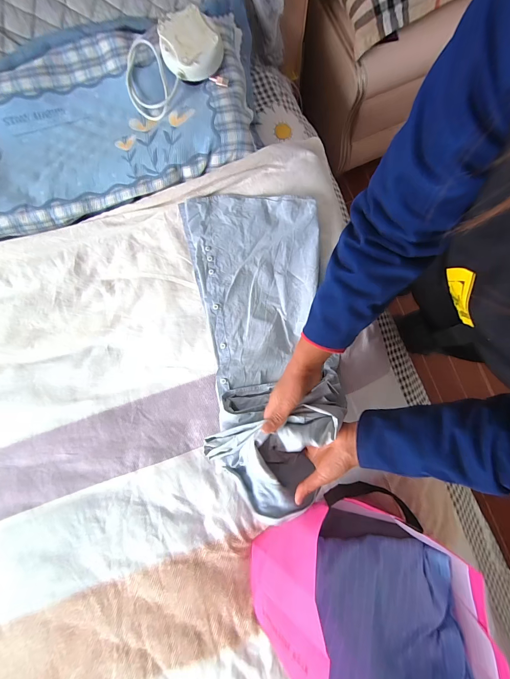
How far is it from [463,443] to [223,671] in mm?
593

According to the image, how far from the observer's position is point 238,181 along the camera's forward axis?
602 mm

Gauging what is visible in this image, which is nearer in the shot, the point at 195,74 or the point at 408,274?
the point at 408,274

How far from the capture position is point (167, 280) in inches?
24.38

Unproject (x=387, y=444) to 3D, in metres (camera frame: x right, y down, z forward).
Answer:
(0.169, 0.129, 0.350)

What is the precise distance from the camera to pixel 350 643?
0.36 m

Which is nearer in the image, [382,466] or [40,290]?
[382,466]

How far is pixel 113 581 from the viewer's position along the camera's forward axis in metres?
0.56

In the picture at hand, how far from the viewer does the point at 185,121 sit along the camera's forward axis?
562 mm

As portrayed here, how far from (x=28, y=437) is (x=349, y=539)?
0.61m

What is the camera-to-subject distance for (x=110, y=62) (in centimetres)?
59.5

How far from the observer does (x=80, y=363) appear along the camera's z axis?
61.8 centimetres

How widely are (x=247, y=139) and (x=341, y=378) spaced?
0.52m

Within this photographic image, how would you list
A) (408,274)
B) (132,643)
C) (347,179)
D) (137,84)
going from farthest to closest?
(347,179), (137,84), (132,643), (408,274)

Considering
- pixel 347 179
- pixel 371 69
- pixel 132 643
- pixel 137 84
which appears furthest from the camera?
pixel 347 179

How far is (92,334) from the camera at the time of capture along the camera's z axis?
0.63 m

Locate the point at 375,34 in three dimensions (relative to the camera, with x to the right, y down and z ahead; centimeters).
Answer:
(31.9, -79.8, 68.4)

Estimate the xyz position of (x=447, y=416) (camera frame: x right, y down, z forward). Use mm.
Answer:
(236, 92, 332)

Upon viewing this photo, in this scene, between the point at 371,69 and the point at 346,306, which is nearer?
the point at 346,306

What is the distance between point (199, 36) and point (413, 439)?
790 mm

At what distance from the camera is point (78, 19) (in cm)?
59.1

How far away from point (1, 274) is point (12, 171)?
0.687 feet

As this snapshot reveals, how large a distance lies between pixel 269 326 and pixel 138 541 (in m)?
0.46
